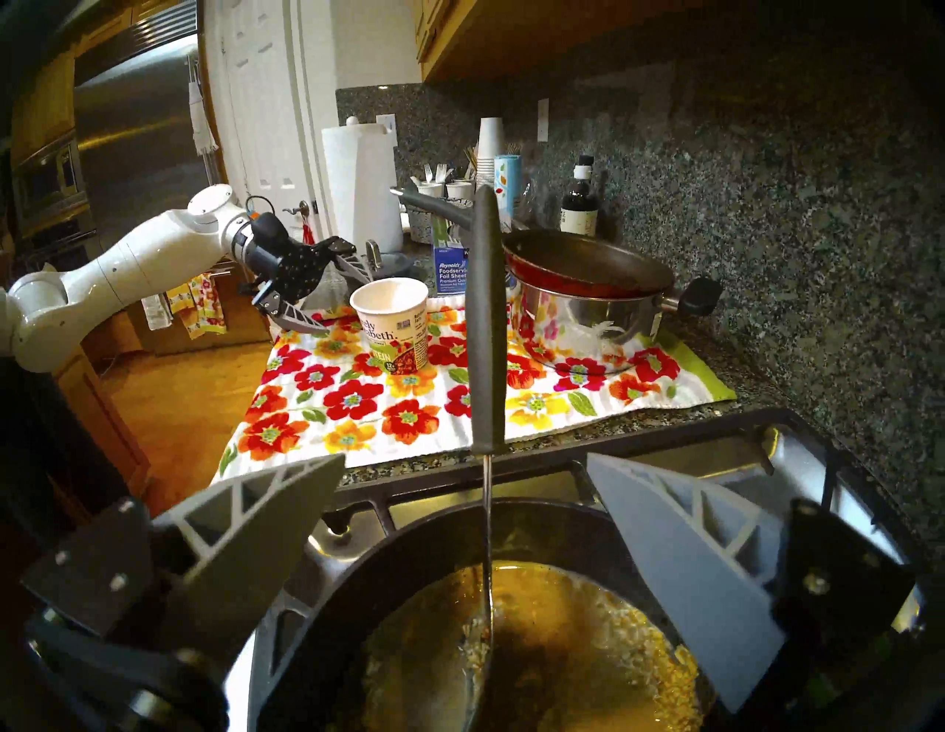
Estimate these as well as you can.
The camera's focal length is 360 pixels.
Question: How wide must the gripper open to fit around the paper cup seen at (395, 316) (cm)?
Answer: 7

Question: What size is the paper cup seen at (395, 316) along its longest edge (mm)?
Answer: 118

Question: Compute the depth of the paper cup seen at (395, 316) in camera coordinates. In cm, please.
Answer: 38

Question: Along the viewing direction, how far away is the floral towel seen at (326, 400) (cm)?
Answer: 40

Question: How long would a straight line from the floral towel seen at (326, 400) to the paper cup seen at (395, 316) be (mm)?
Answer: 124

